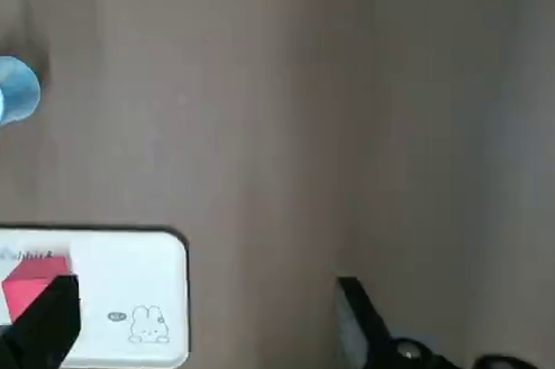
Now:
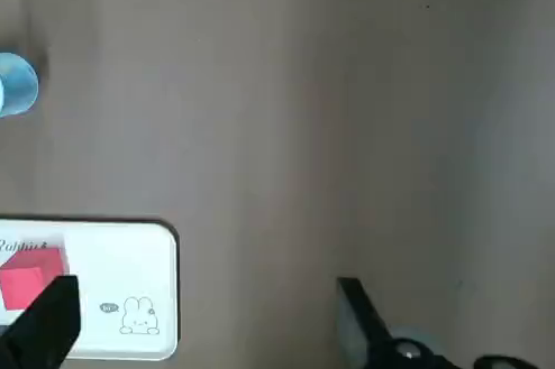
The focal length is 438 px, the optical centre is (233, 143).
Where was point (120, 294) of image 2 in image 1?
[129, 303]
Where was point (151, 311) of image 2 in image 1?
[160, 319]
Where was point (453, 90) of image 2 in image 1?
[473, 90]
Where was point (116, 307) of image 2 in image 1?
[124, 316]
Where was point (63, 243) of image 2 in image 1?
[69, 252]
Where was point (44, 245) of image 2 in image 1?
[49, 254]
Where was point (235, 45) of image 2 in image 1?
[244, 46]
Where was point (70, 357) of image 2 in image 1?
[75, 364]
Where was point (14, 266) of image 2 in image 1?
[19, 275]
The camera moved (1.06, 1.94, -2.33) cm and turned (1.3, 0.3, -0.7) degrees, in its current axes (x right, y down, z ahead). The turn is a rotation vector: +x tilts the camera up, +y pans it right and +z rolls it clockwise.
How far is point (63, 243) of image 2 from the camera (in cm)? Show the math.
Match in image 1: (69, 252)
Lens distortion: small
Corrected for the turn = (69, 252) rotated by (-1.3, -0.3, 0.7) degrees = (64, 261)
Disparity in y = 261 - 243 = 18 px
Pixels from centre = 261 - 143 = 118 px
Depth = (focal length * move down - pixels from centre * move ahead) / disparity = (438 * 1.94 - 118 * (-2.33)) / 18 = (849.72 - (-274.94)) / 18 = 1124.66 / 18 = 62.5 cm
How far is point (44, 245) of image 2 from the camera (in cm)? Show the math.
Match in image 1: (49, 254)
Lens distortion: small
Corrected for the turn = (49, 254) rotated by (-1.3, -0.3, 0.7) degrees = (44, 263)
Disparity in y = 263 - 245 = 18 px
Pixels from centre = 263 - 143 = 120 px
Depth = (focal length * move down - pixels from centre * move ahead) / disparity = (438 * 1.94 - 120 * (-2.33)) / 18 = (849.72 - (-279.6)) / 18 = 1129.32 / 18 = 62.7 cm
